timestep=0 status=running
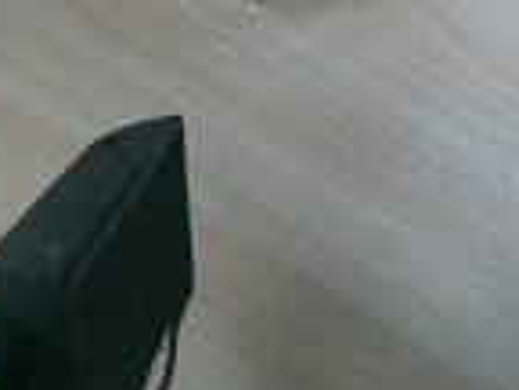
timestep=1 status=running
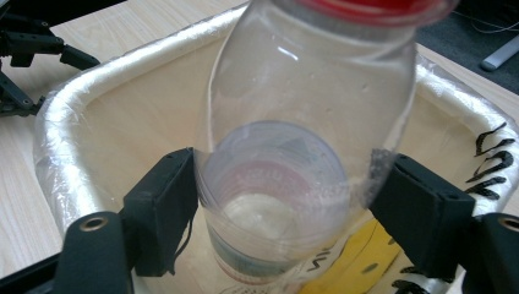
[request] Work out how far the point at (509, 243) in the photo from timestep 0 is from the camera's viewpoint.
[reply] approximately 12.4 cm
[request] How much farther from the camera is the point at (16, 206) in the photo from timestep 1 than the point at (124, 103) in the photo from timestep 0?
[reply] 9.7 cm
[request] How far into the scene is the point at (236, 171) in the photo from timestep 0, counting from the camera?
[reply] approximately 13.6 cm
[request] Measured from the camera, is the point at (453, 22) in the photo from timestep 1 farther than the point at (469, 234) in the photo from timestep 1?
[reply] yes
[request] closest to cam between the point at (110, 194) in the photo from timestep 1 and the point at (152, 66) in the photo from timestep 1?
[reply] the point at (110, 194) in the photo from timestep 1
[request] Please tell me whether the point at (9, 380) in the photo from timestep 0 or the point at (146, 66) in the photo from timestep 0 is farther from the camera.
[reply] the point at (146, 66) in the photo from timestep 0
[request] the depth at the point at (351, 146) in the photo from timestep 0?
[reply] approximately 13.5 cm
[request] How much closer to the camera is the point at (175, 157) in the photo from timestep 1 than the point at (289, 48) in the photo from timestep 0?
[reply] 5.7 cm
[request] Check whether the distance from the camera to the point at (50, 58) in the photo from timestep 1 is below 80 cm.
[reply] yes
